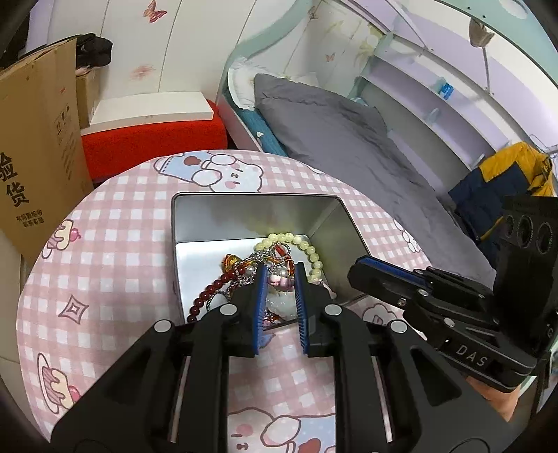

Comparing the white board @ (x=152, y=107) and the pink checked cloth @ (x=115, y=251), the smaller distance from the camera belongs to the pink checked cloth.
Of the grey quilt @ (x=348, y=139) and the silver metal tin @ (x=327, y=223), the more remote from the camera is the grey quilt.
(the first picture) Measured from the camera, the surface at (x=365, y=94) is 1593 mm away.
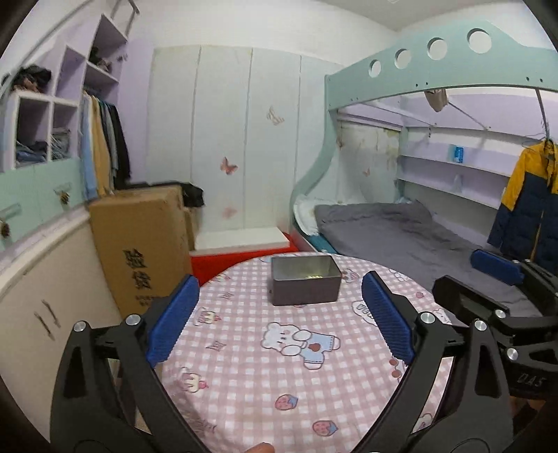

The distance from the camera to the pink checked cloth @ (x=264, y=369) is 262 mm.
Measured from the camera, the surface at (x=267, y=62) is 1349 mm away.
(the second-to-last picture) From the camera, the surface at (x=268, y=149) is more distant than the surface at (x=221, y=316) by 777 mm.
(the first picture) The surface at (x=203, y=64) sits 945 mm from the camera.
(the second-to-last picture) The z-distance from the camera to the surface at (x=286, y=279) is 123 mm.
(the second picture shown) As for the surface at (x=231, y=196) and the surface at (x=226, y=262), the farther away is the surface at (x=231, y=196).
